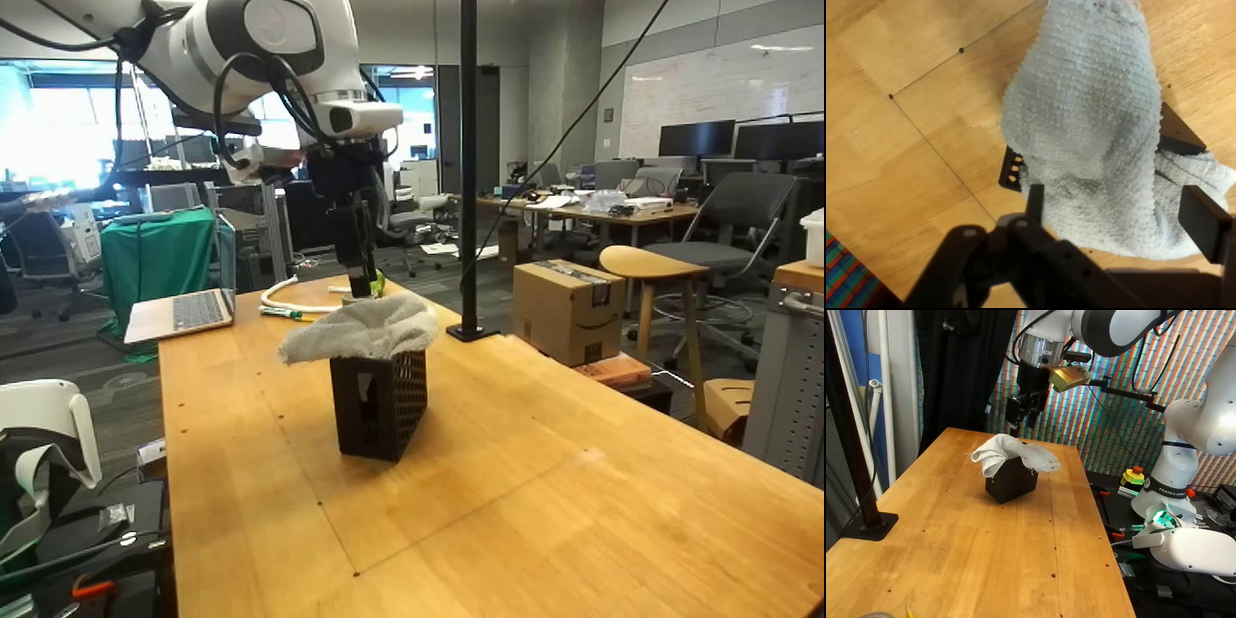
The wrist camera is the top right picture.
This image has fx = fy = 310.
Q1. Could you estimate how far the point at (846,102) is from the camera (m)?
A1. 0.38

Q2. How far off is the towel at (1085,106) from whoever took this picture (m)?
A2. 0.17

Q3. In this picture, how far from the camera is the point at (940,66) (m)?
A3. 0.35

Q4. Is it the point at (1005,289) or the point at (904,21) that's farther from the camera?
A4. point at (1005,289)

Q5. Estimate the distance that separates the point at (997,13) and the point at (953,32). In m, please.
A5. 0.05

